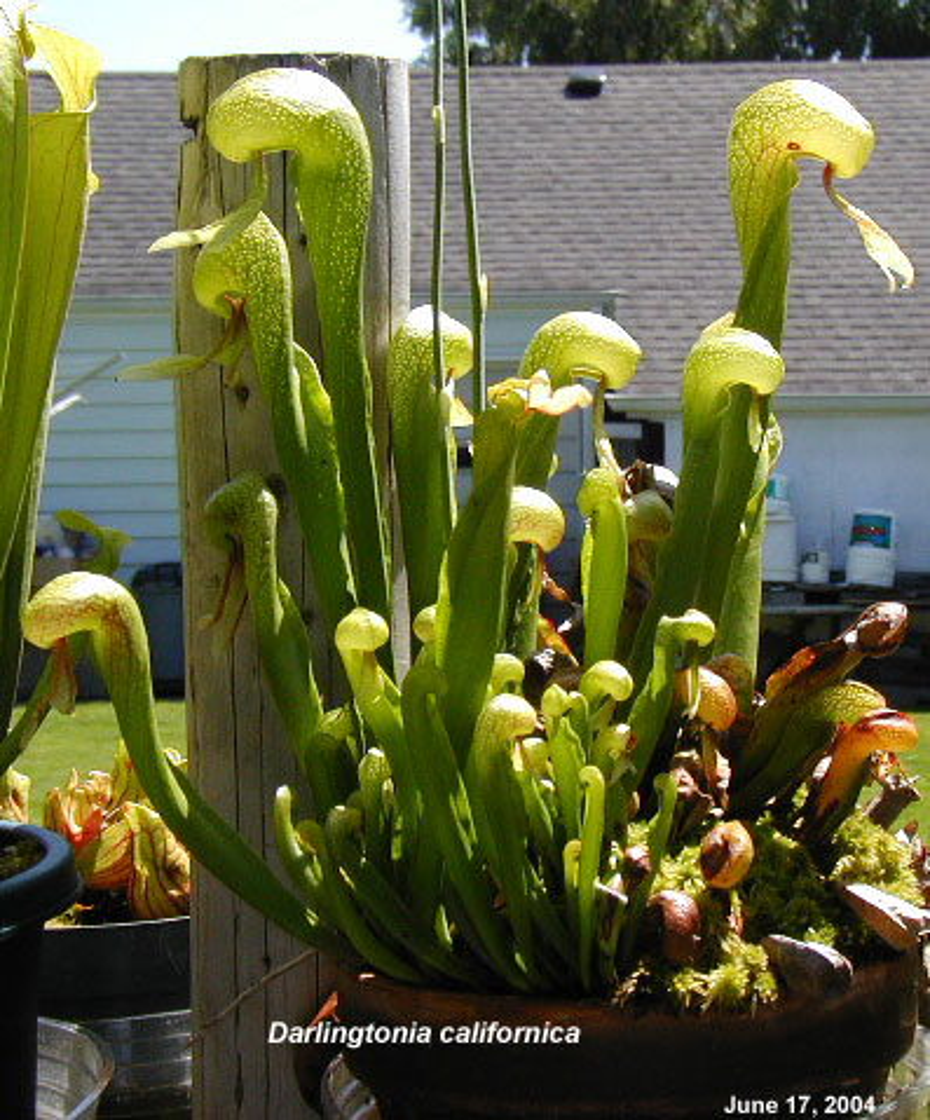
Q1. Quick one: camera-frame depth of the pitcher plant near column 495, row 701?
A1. That's 40.1 inches.

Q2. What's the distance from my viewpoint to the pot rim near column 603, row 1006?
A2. The depth is 40.5 inches.

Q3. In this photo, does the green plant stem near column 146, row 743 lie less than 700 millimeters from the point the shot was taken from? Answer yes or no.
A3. no

